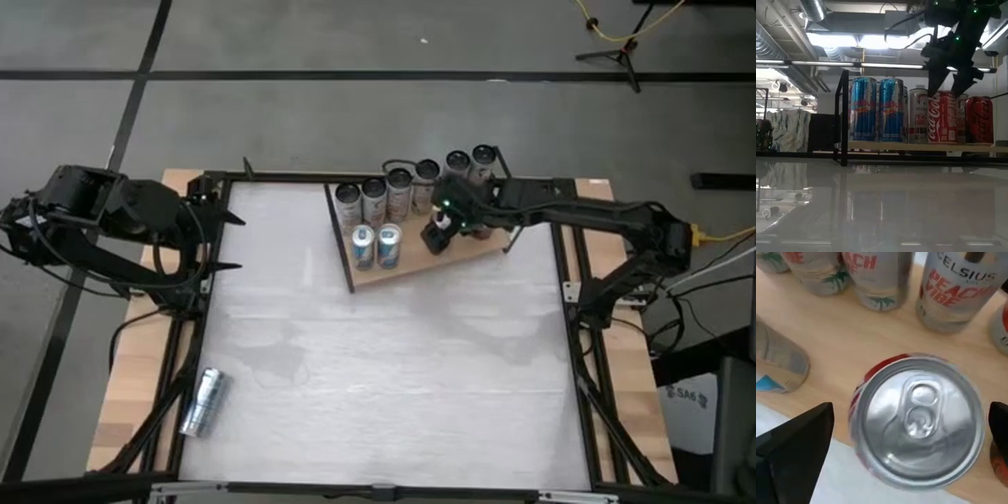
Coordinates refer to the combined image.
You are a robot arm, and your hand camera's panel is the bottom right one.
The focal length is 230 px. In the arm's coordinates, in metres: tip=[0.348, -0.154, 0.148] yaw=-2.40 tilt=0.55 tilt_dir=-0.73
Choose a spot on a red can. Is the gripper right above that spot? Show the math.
Red can: at (917, 420)
Going straight down, the gripper lands at: (911, 416)
Offset right in the picture ~ 0.001 m
Offset up in the picture ~ -0.002 m
Picture right, in the arm's axes = (cos(yaw), sin(yaw)) = (cos(-2.40), sin(-2.40)) = (-0.737, -0.675)
Picture up, in the arm's axes = (-sin(yaw), cos(yaw)) = (0.675, -0.737)
Move = offset right * picture right + offset up * picture up = 0.001 * (-0.737, -0.675) + (-0.002) * (0.675, -0.737) = (-0.002, 0.001) m
New position = tip + move = (0.348, -0.154) + (-0.002, 0.001) = (0.346, -0.153) m
Distance to move = sqrt((-0.002)**2 + 0.001**2) = 0.002 m
Lined up (within 0.02 m)? 0.002 < 0.02, so yes
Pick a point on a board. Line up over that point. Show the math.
Board: at (843, 343)
Going straight down, the gripper lands at: (911, 416)
Offset right in the picture ~ -0.064 m
Offset up in the picture ~ 0.072 m
Picture right, in the arm's axes = (cos(yaw), sin(yaw)) = (cos(-2.40), sin(-2.40)) = (-0.737, -0.675)
Picture up, in the arm's axes = (-sin(yaw), cos(yaw)) = (0.675, -0.737)
Move = offset right * picture right + offset up * picture up = -0.064 * (-0.737, -0.675) + 0.072 * (0.675, -0.737) = (0.096, -0.010) m
New position = tip + move = (0.348, -0.154) + (0.096, -0.010) = (0.444, -0.164) m
Distance to move = sqrt(0.096**2 + (-0.010)**2) = 0.097 m
Lined up already (within 0.02 m)? 0.097 >= 0.02, so no
